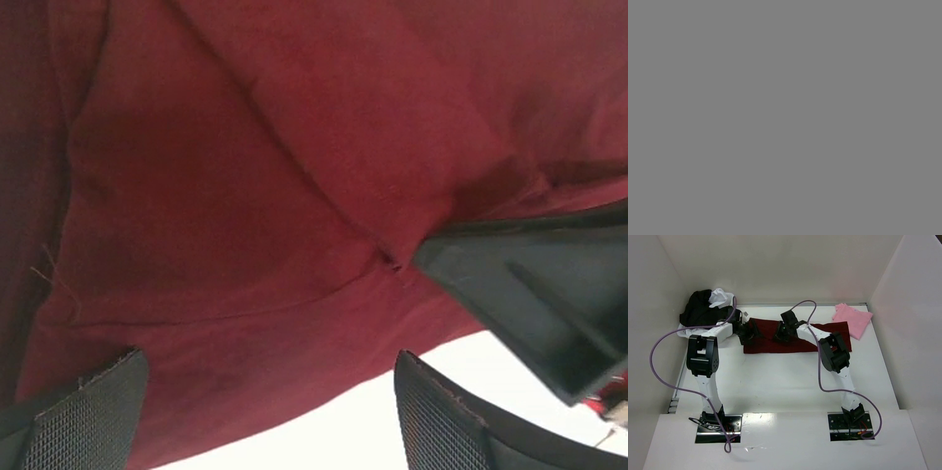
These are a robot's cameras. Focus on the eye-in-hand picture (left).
How much approach distance remains between the fingertips and the maroon hem at (263, 187)?
1.8 inches
Can you confirm the jaws are lined up with the maroon hem at (263, 187) to within 2 inches? Write 1 for yes and 0 for no.
1
